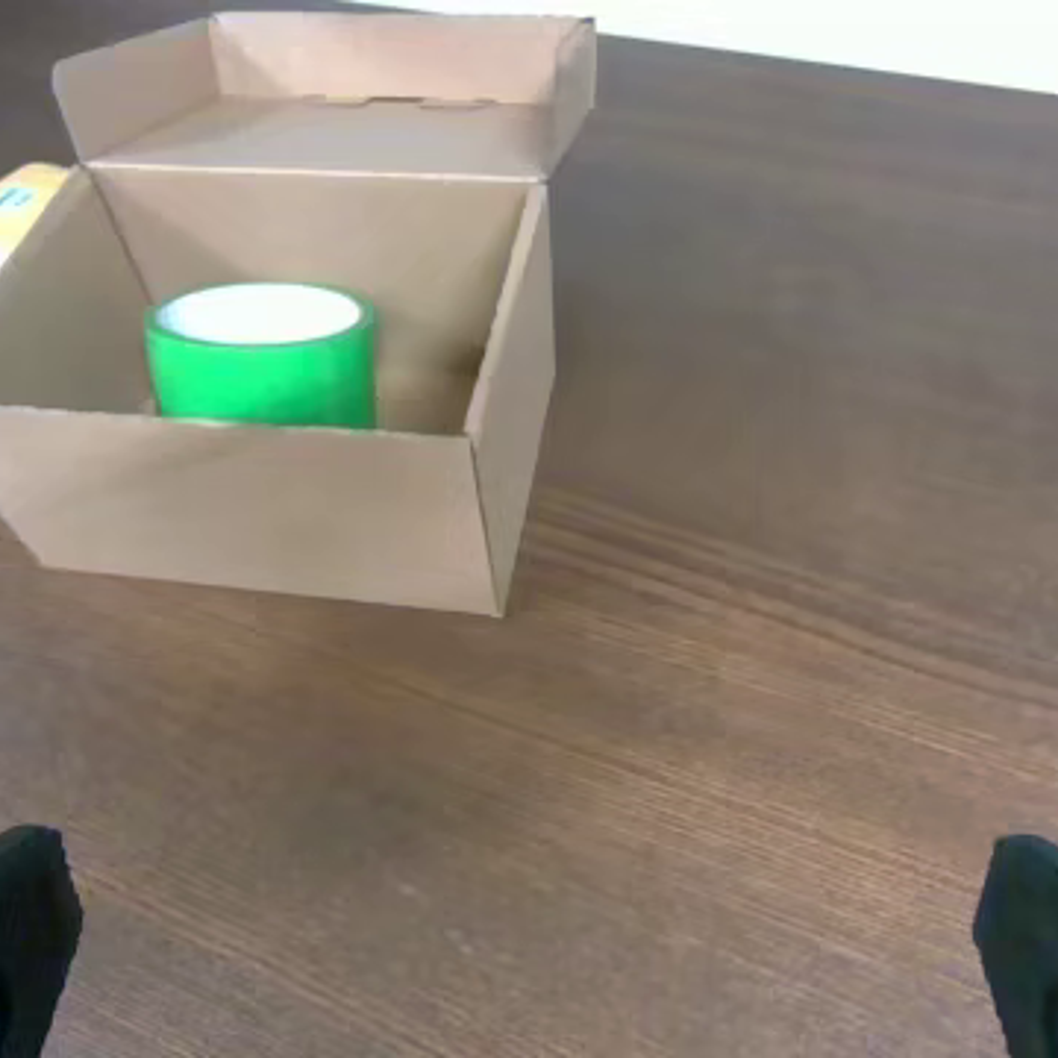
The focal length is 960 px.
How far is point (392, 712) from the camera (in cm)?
34.0
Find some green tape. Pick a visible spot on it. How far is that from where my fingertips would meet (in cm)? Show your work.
Where the fingertips would meet: pixel (527, 875), depth ≈ 9.5 cm
Green tape: pixel (260, 348), depth ≈ 33.8 cm
Ahead = object depth − fingertip depth = 33.8 − 9.5 = 24.3 cm
Right of the fingertips ≈ -9.5 cm
Down from the fingertips ≈ -9.8 cm
Total distance = √(ahead² + right² + down²) = √(24.3² + (-9.5)² + (-9.8)²) = 27.9 cm
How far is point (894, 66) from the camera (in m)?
0.589
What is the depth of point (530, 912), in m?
0.296
